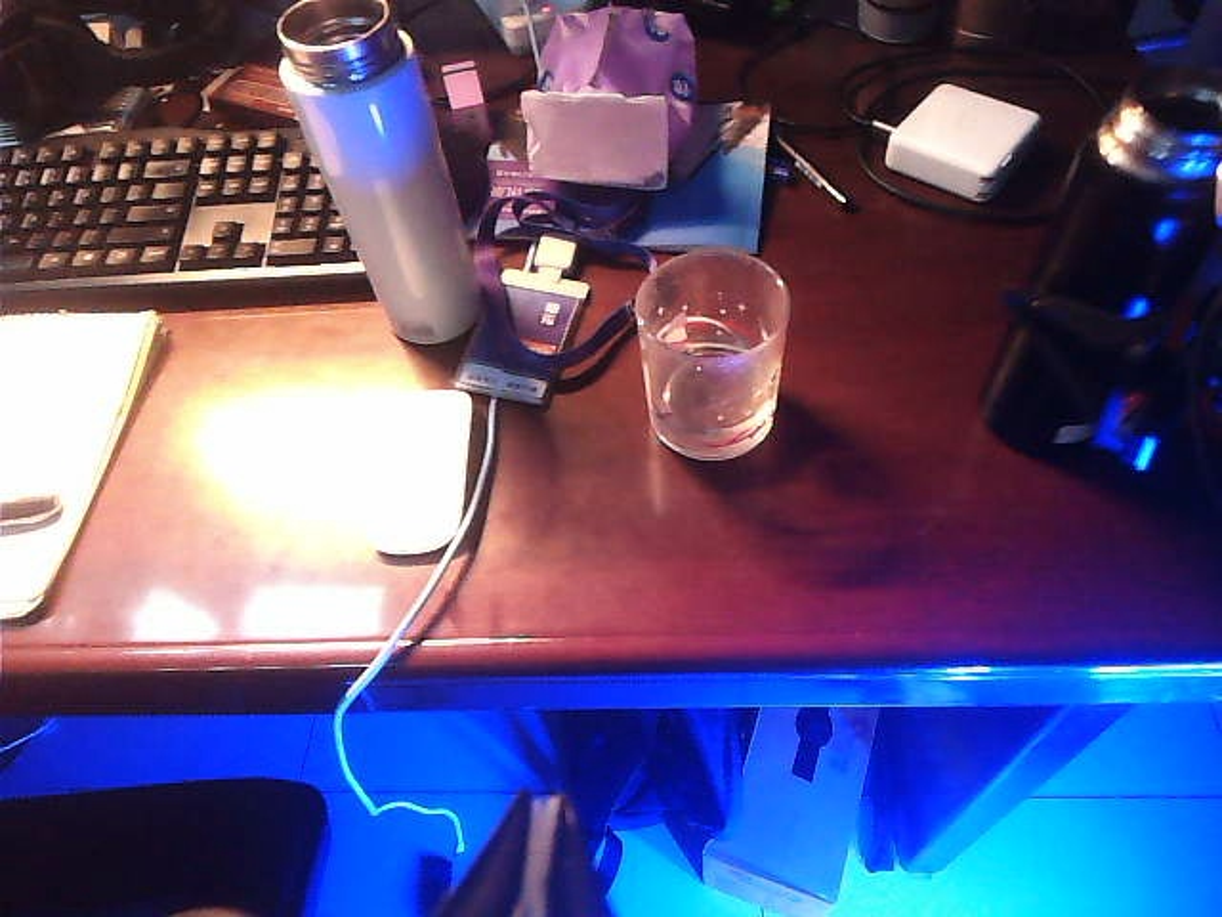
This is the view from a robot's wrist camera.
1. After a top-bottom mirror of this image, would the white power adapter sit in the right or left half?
Right.
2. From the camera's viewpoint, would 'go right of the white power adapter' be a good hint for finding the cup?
No.
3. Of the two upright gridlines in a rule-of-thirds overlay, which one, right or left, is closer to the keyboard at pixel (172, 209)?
Left.
